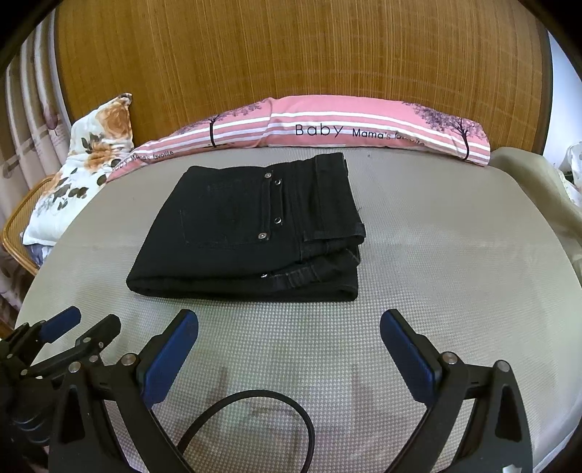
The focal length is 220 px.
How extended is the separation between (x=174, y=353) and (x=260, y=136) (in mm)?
451

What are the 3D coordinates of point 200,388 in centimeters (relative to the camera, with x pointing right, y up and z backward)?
(-7.7, -12.3, -15.6)

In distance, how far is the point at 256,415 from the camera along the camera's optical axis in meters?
0.14

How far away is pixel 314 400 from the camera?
146mm

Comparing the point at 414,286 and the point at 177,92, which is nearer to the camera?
the point at 414,286

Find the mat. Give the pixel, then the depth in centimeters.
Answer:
(454, 254), 22.3 centimeters

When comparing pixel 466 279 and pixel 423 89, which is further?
pixel 423 89

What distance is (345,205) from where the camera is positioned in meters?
0.22

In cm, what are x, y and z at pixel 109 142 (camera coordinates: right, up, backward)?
(-64.5, 37.4, -54.2)

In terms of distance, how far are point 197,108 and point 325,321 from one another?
700 mm

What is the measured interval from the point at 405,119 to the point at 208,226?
1.422 ft

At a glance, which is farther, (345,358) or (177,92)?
(177,92)

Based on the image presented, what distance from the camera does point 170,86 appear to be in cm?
49.9

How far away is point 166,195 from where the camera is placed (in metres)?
0.37

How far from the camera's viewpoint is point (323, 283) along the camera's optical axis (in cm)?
19.6

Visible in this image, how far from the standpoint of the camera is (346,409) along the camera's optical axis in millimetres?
138

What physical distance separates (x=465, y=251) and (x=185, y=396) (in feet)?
1.15

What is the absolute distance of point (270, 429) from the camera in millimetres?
131
